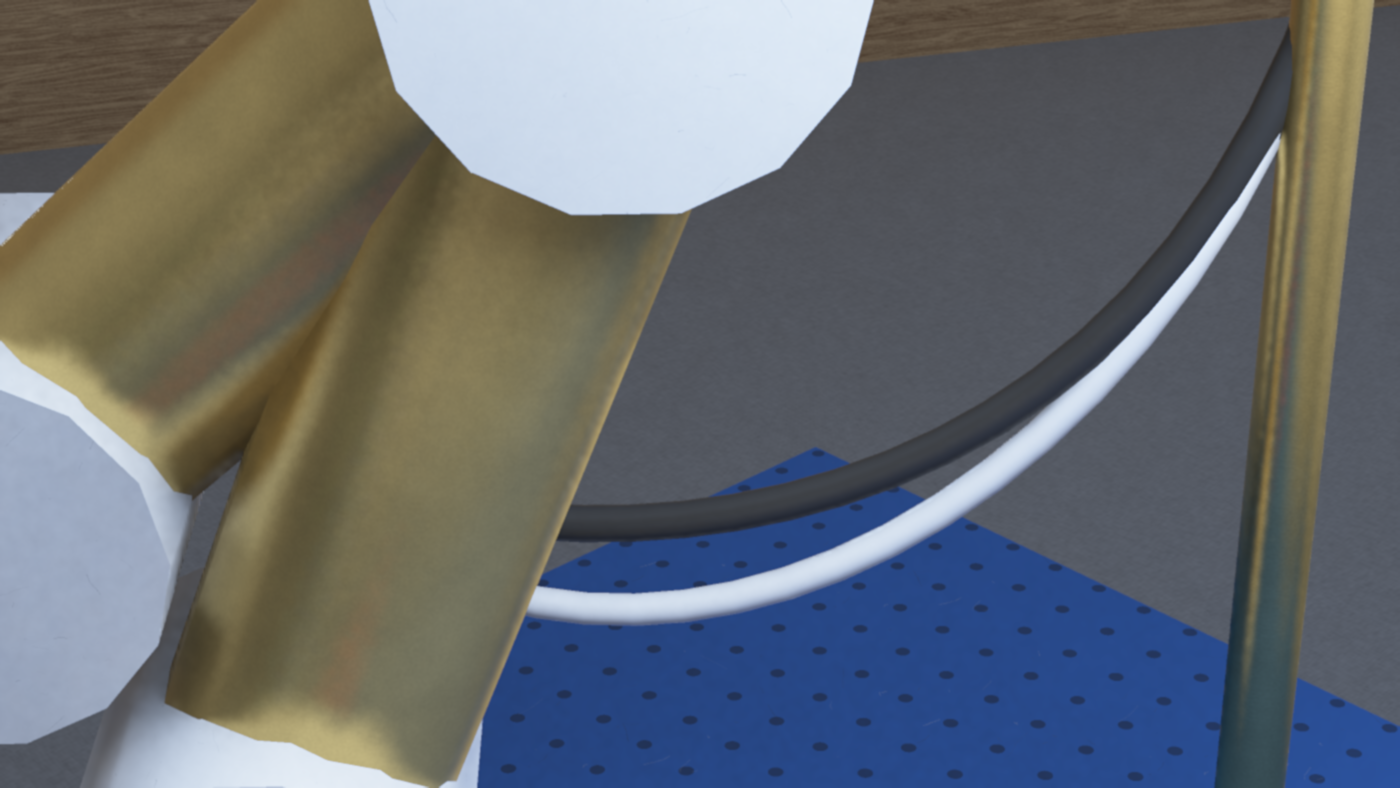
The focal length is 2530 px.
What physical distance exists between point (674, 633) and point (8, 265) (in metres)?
0.546

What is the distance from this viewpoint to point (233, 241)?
23.28 inches

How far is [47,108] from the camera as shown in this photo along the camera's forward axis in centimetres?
360.5

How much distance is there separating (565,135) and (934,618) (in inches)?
24.85

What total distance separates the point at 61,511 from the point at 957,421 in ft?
1.002

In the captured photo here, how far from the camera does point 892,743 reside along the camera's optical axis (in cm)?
105.5

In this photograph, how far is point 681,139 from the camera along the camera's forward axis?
546 mm

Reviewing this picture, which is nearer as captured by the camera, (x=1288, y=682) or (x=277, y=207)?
(x=277, y=207)

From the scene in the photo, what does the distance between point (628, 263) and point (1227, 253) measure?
275.8 cm

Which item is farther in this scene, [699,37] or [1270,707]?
[1270,707]

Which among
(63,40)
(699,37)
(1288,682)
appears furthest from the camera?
(63,40)

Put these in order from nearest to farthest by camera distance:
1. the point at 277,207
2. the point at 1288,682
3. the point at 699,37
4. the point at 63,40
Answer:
1. the point at 699,37
2. the point at 277,207
3. the point at 1288,682
4. the point at 63,40

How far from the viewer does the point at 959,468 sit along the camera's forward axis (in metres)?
2.752

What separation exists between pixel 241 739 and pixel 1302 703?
1.896ft

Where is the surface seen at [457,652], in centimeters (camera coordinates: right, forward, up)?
(-6.1, 63.4, -6.5)

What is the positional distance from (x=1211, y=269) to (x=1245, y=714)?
2441mm

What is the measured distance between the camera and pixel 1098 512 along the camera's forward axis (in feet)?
8.735

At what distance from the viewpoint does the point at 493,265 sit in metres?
0.577

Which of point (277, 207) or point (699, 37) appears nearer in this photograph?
point (699, 37)

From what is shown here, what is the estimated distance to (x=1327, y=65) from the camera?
0.727 meters

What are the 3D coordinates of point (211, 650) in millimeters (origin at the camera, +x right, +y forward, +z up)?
(-124, 642, -65)

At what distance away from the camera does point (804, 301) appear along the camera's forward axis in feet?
10.302

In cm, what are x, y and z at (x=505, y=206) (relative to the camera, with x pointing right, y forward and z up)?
(-4.4, 57.1, 4.2)
